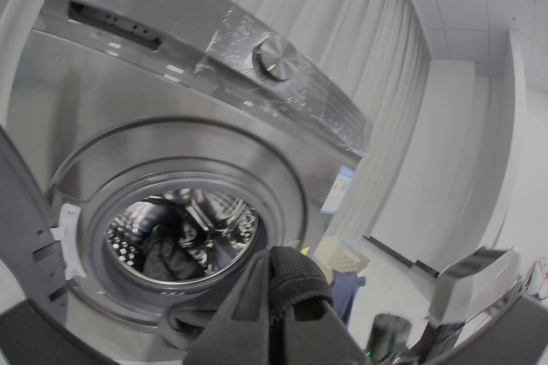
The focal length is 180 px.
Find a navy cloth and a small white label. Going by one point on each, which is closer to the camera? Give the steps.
Navy cloth: pixel (345, 285), depth ≈ 53.9 cm
Small white label: pixel (343, 180), depth ≈ 37.3 cm
Compare the depths: 37.3 < 53.9
Closer to the camera: small white label
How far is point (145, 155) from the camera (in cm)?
18.2
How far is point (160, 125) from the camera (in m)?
0.178
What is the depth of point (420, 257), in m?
1.669
